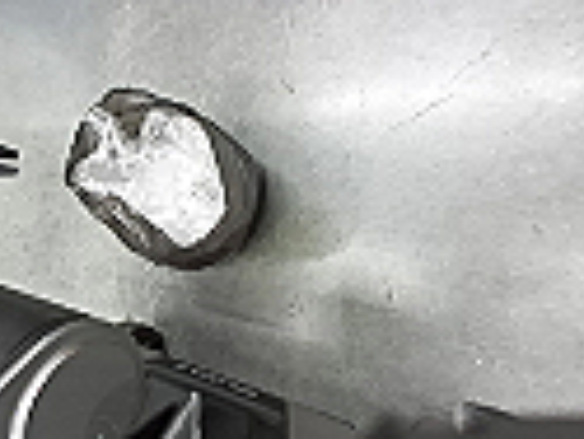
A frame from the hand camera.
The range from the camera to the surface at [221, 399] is 0.557 m.
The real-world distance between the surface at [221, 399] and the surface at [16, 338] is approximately 0.308 m.
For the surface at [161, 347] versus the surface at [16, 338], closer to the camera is the surface at [16, 338].
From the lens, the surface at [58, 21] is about 1.178 m away.
